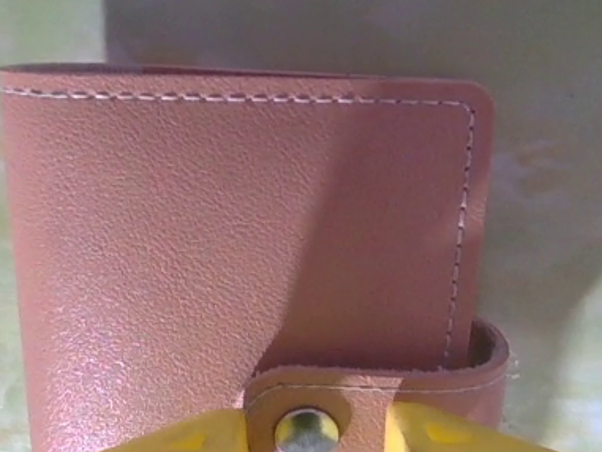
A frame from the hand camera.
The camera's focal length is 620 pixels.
Depth to the spot at pixel x=274, y=444, please. I need it in centimetres. Format: JSON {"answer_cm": 9.5}
Depth to the spot at pixel x=410, y=29, please. I need it in centimetres. Format: JSON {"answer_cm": 9.9}
Depth to the spot at pixel x=490, y=335, please. I need it in centimetres. Format: JSON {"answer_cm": 10.3}
Depth to the spot at pixel x=571, y=313, please. I need it in centimetres. Format: JSON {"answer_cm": 11.2}
Depth to the spot at pixel x=196, y=45, please. I need it in centimetres. Format: JSON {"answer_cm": 10.2}
